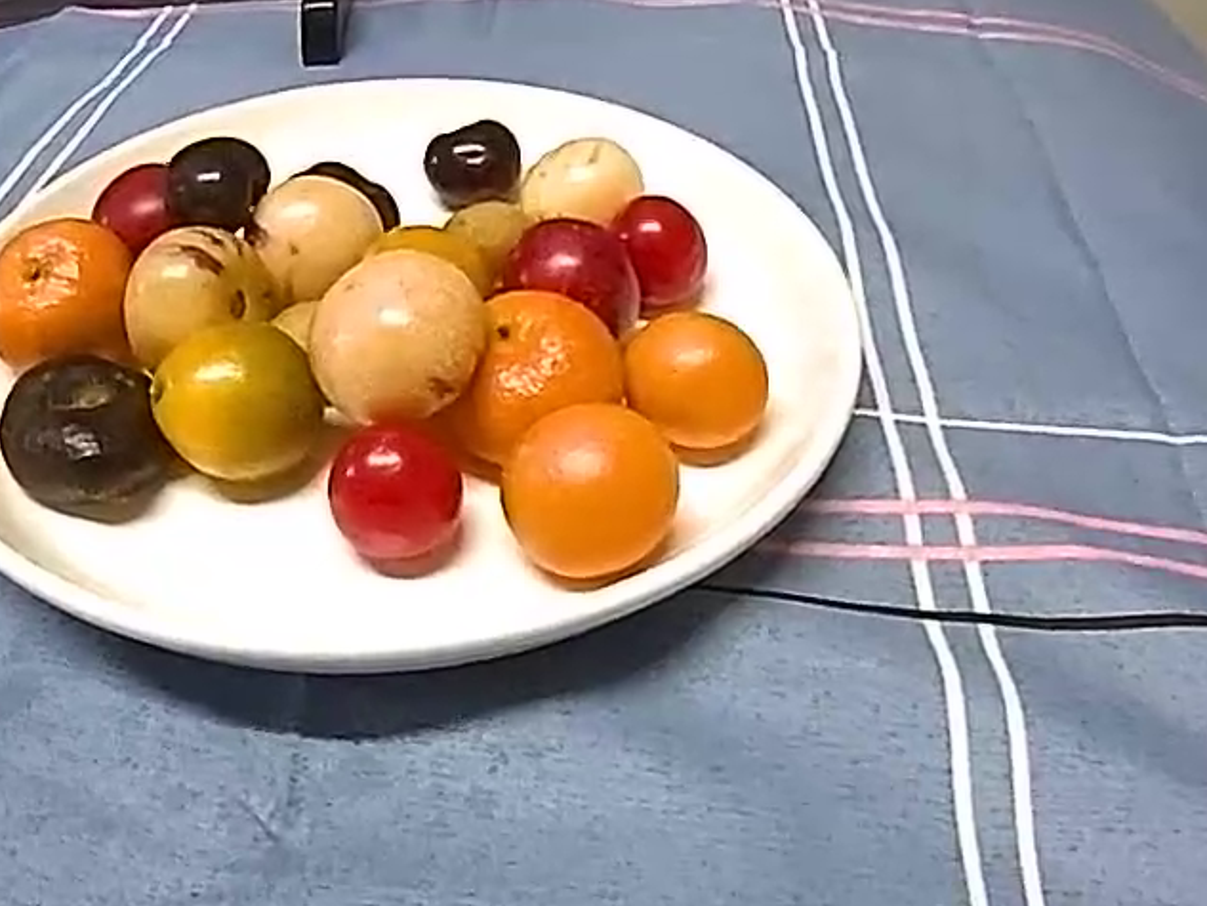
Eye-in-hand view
If a pan meant to centre the tan round fruit @ [403, 315] went the right way but far too far, which edge of the view would the tan round fruit @ [403, 315] drift toward, left or right? right
Taking x to grow rightward, would the offset dx = x_object - x_centre for the tan round fruit @ [403, 315] be negative or positive? negative
